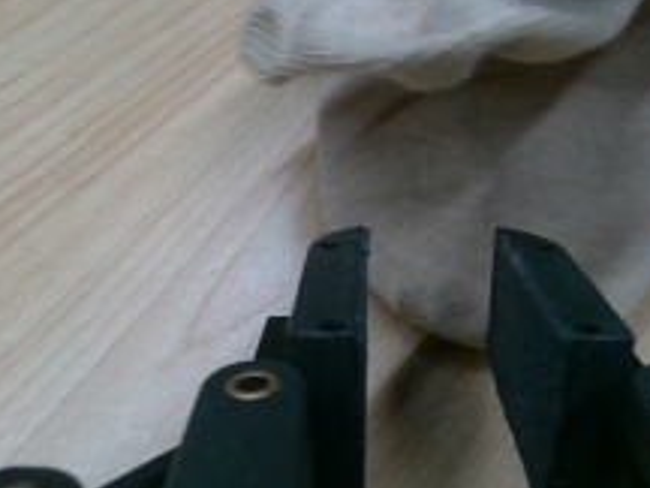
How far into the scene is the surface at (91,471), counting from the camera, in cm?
I'd estimate 11.8 centimeters.

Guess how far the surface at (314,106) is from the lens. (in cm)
I'd estimate 15.2 centimeters.

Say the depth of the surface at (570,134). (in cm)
12.1 centimeters or so.

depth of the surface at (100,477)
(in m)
Estimated at 0.118 meters.

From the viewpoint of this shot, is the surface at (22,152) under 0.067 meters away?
no

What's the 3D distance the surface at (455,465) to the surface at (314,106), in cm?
Roughly 8.5 centimeters in a straight line.

